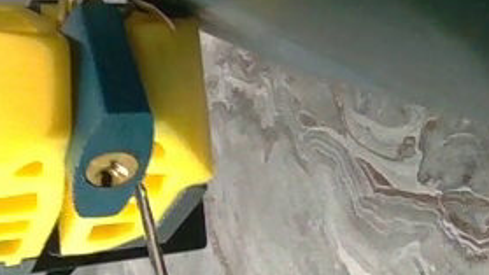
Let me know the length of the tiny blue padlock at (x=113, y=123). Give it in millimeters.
38
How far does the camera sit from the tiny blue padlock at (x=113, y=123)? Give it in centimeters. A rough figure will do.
10
